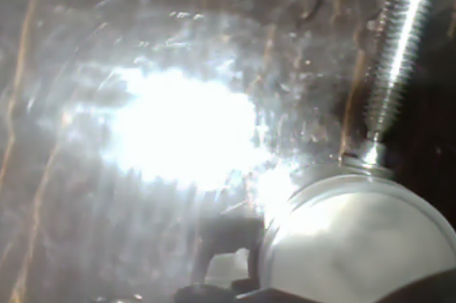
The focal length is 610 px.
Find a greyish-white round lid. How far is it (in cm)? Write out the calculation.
Location: (363, 238)
Edge pixels: (260, 277), (431, 206)
Span in the image = √((431 - 260)² + (277 - 206)²) = 185 px
True span ≈ 6.1 cm
Distance from the camera = focal length × true span / span in the image = 610 × 6.1 / 185 = 20.1 cm
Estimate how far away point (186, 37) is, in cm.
27.2
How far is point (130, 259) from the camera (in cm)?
27.2
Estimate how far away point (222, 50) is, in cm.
27.2
